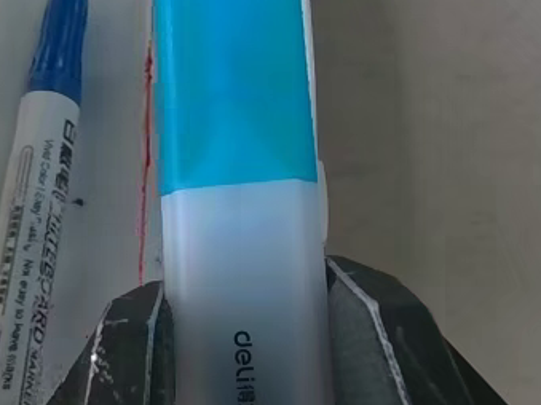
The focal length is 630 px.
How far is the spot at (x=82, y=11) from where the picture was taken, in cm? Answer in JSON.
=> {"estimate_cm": 15.7}
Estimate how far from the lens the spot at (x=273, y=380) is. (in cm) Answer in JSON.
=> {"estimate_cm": 8.9}
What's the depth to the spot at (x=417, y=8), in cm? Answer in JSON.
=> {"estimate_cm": 17.9}
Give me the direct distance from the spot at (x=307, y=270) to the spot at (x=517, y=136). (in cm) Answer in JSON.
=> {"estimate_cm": 9.6}
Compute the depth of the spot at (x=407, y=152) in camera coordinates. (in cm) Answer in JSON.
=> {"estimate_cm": 16.0}
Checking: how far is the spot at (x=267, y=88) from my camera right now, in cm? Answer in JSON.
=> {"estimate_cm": 10.3}
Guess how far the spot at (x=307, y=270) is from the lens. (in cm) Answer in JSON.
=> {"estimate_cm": 9.4}
